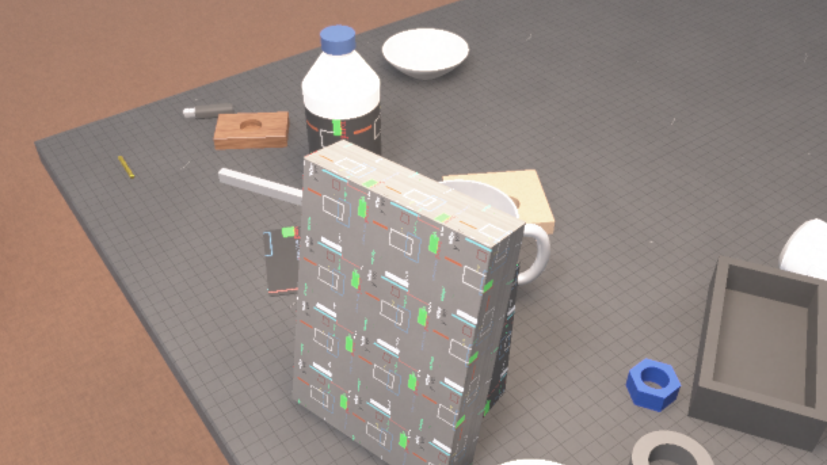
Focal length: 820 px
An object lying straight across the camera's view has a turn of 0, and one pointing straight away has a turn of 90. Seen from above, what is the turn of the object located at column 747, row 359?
About 69°.
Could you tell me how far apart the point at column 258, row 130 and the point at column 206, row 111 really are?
About 8 cm.
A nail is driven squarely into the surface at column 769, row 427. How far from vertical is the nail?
About 90°.
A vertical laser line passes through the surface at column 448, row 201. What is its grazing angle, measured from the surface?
About 79°.
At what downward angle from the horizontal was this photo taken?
About 41°.
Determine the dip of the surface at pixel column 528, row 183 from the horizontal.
About 0°.
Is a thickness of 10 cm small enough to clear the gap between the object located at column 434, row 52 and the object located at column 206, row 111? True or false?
True.
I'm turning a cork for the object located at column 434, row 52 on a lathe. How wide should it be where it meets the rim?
About 9 cm.
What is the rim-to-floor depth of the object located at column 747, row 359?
About 3 cm.
